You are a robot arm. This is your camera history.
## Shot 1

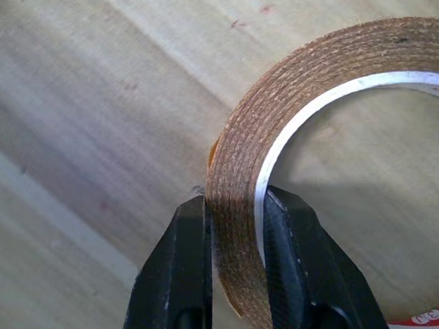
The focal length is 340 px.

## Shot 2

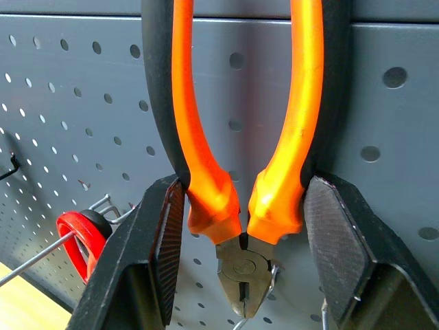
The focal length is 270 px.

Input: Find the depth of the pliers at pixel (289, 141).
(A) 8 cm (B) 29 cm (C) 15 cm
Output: A
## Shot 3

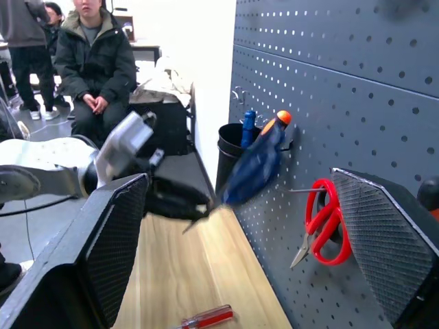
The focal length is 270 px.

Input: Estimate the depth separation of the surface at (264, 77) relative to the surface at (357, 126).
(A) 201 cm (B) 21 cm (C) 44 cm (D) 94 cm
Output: B
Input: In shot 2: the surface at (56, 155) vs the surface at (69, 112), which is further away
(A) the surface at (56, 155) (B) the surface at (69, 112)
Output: A
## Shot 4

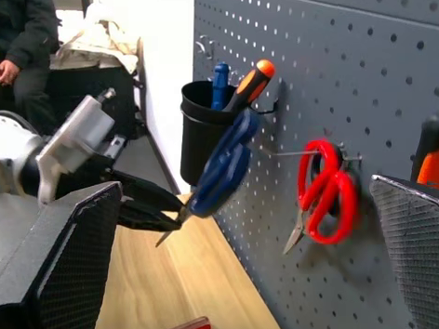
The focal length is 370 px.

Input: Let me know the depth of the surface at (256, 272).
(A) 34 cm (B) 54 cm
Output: B
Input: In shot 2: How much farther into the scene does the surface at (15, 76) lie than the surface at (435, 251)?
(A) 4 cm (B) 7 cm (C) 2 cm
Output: B
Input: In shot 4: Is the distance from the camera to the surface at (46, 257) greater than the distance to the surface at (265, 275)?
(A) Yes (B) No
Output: B
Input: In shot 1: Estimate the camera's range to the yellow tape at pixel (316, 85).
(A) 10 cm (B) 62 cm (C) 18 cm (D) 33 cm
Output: A
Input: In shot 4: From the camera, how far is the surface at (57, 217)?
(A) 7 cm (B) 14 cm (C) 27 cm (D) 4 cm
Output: A
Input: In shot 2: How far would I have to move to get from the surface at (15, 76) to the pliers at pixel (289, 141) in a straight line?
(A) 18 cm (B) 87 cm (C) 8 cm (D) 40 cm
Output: A
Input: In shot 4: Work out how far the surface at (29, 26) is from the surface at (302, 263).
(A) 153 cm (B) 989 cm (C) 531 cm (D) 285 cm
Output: A
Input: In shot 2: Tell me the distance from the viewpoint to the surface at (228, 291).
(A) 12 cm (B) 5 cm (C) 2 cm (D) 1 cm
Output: A
